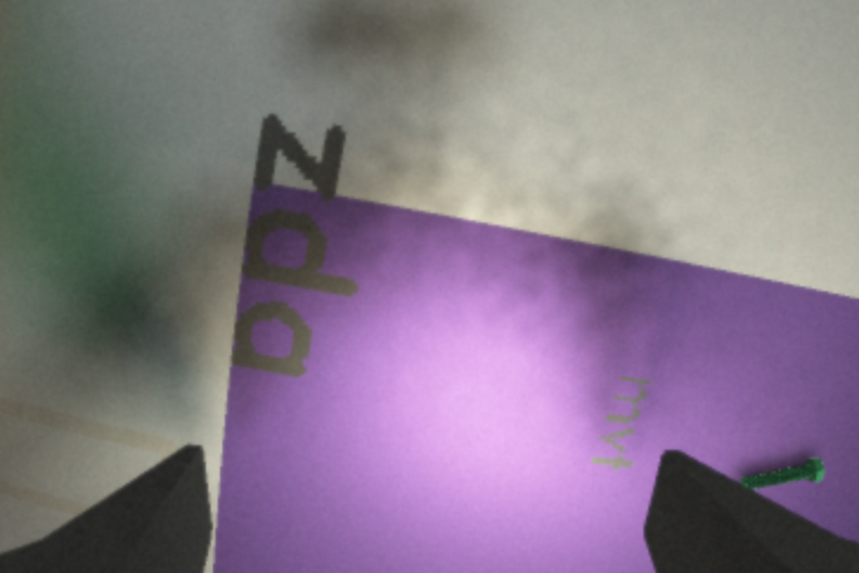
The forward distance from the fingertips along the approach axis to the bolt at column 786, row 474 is 1 cm.
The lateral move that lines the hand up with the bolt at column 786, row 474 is 7 cm to the right.
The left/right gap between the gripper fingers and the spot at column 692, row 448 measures 5 cm to the right.
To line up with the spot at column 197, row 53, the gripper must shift left.
